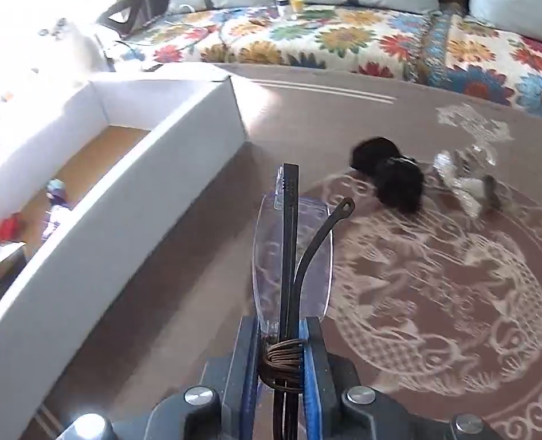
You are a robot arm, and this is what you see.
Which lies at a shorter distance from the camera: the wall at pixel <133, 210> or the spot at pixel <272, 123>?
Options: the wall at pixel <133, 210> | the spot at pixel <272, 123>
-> the wall at pixel <133, 210>
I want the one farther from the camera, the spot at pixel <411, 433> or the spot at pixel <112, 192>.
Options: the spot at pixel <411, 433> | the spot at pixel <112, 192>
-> the spot at pixel <112, 192>
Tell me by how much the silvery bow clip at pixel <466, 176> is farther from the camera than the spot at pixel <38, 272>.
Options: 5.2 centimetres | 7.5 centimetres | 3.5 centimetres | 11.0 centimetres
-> 7.5 centimetres
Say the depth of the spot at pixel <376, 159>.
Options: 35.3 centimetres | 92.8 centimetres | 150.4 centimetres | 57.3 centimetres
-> 35.3 centimetres
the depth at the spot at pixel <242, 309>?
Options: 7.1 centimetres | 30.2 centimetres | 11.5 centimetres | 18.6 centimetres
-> 30.2 centimetres
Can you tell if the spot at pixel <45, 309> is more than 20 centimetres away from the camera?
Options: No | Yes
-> Yes
